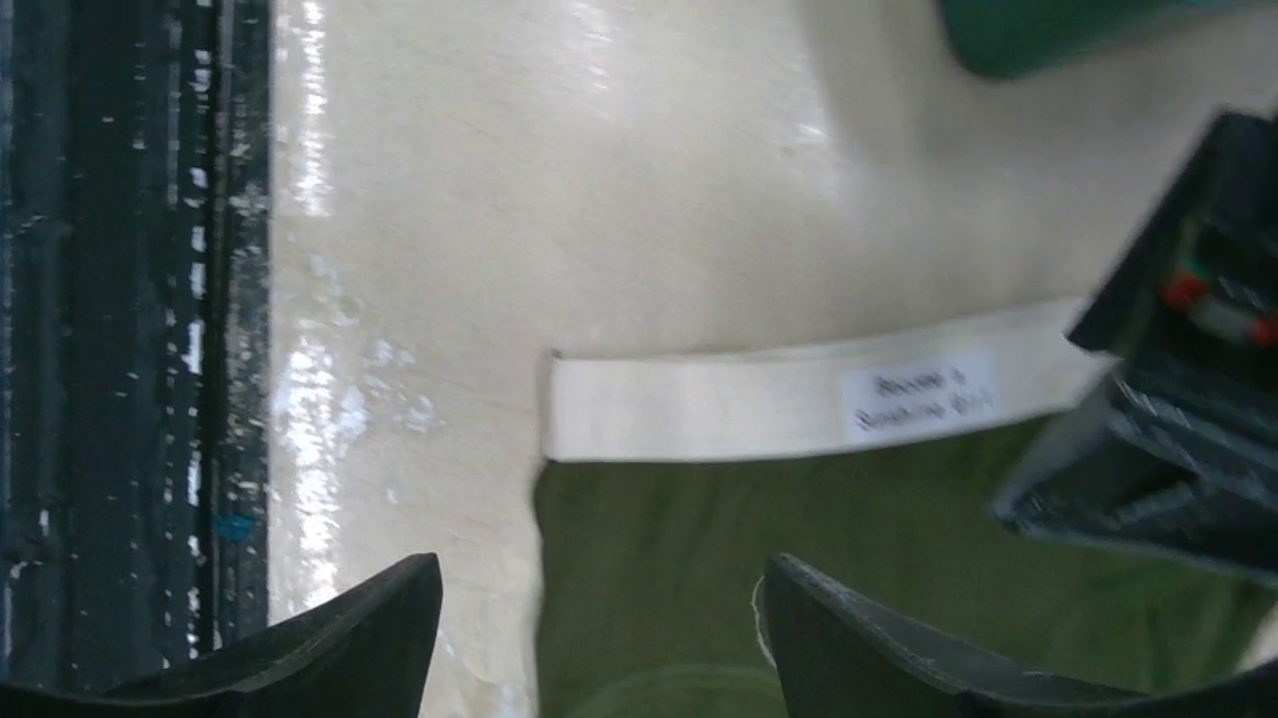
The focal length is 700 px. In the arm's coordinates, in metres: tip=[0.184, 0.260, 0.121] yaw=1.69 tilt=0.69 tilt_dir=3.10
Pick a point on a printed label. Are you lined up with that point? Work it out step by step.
Printed label: pixel (922, 398)
Spot straight below the gripper: (561, 475)
Error right in the picture: about 0.140 m
Error up in the picture: about 0.027 m
Picture right, in the arm's axes = (cos(yaw), sin(yaw)) = (cos(1.69), sin(1.69)) = (-0.119, 0.993)
Picture up, in the arm's axes = (-sin(yaw), cos(yaw)) = (-0.993, -0.119)
Move = error right * picture right + error up * picture up = 0.140 * (-0.119, 0.993) + 0.027 * (-0.993, -0.119) = (-0.043, 0.136) m
Goal = tip + move = (0.184, 0.260) + (-0.043, 0.136) = (0.141, 0.396) m
Distance to move = sqrt((-0.043)^2 + 0.136^2) = 0.143 m
Lined up (within 0.02 m)? 0.143 >= 0.02, so no
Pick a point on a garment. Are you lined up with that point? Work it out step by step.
Garment: pixel (667, 520)
Spot straight below the gripper: (561, 475)
Error right in the picture: about 0.039 m
Error up in the picture: about -0.018 m
Picture right, in the arm's axes = (cos(yaw), sin(yaw)) = (cos(1.69), sin(1.69)) = (-0.119, 0.993)
Picture up, in the arm's axes = (-sin(yaw), cos(yaw)) = (-0.993, -0.119)
Move = error right * picture right + error up * picture up = 0.039 * (-0.119, 0.993) + (-0.018) * (-0.993, -0.119) = (0.013, 0.041) m
Goal = tip + move = (0.184, 0.260) + (0.013, 0.041) = (0.197, 0.301) m
Distance to move = sqrt(0.013^2 + 0.041^2) = 0.043 m
Lined up (within 0.02 m)? 0.043 >= 0.02, so no
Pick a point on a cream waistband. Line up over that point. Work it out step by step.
Cream waistband: pixel (970, 374)
Spot straight below the gripper: (561, 475)
Error right in the picture: about 0.160 m
Error up in the picture: about 0.036 m
Picture right, in the arm's axes = (cos(yaw), sin(yaw)) = (cos(1.69), sin(1.69)) = (-0.119, 0.993)
Picture up, in the arm's axes = (-sin(yaw), cos(yaw)) = (-0.993, -0.119)
Move = error right * picture right + error up * picture up = 0.160 * (-0.119, 0.993) + 0.036 * (-0.993, -0.119) = (-0.055, 0.155) m
Goal = tip + move = (0.184, 0.260) + (-0.055, 0.155) = (0.129, 0.415) m
Distance to move = sqrt((-0.055)^2 + 0.155^2) = 0.164 m
Lined up before moving (within 0.02 m)? 0.164 >= 0.02, so no
